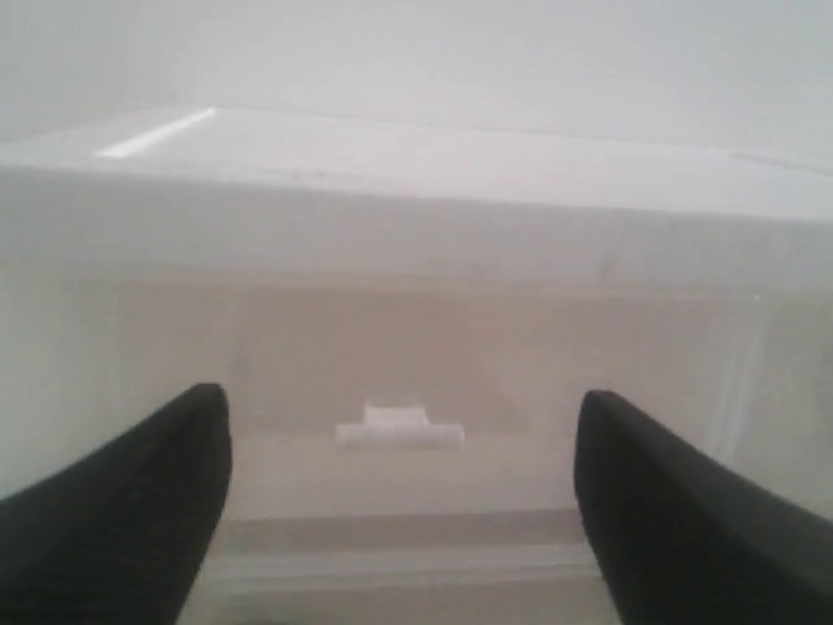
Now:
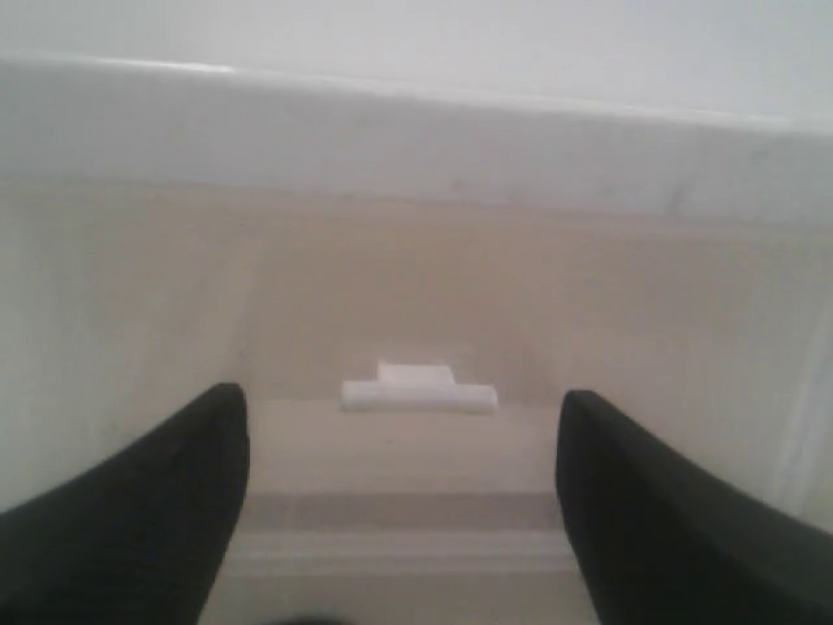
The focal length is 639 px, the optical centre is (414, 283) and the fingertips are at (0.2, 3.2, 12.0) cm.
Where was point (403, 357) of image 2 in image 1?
[386, 402]
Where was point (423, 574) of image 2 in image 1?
[405, 588]
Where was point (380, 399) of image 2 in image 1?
[368, 438]
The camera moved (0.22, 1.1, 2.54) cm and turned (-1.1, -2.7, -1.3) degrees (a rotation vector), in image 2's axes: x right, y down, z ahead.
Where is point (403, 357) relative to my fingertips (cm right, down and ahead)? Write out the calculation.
Match in image 1: (386, 402)
Lens distortion: small
With the camera's turn undone = (386, 402) rotated by (1.1, 2.7, 1.3) degrees = (414, 389)
Disparity in y = 389 - 357 = 32 px
Pixels from centre = 389 - 283 = 106 px
Depth = (focal length * move down - pixels from centre * move ahead) / disparity = (639 * 1.1 - 106 * 2.54) / 32 = (702.9 - 269.24) / 32 = 433.66 / 32 = 13.6 cm
Right of the camera = (x - centre x) * depth / focal length = (403 - 414) * 13.6 / 639 = -0.2 cm
Down from the camera = (y - centre y) * depth / focal length = (357 - 283) * 13.6 / 639 = 1.6 cm
From the fingertips = (right, down, depth) - fingertips = (-0.2, 1.6, 13.6) - (0.2, 3.2, 12.0) = (-0.4, -1.6, 1.6) cm
Between the fingers? no
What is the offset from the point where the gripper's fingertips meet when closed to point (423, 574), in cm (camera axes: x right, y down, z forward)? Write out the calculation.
Match in image 1: (405, 588)
Lens distortion: small
With the camera's turn undone = (405, 588) rotated by (1.1, 2.7, 1.3) degrees = (428, 573)
Disparity in x = 428 - 423 = 5 px, too small to triangulate
Estimated depth ~ 14.6 cm
Right of the camera = (x - centre x) * depth / focal length = (423 - 414) * 14.6 / 639 = 0.2 cm
Down from the camera = (y - centre y) * depth / focal length = (574 - 283) * 14.6 / 639 = 6.6 cm
From the fingertips = (right, down, depth) - fingertips = (0.2, 6.6, 14.6) - (0.2, 3.2, 12.0) = (0.0, 3.4, 2.6) cm
Between the fingers? no
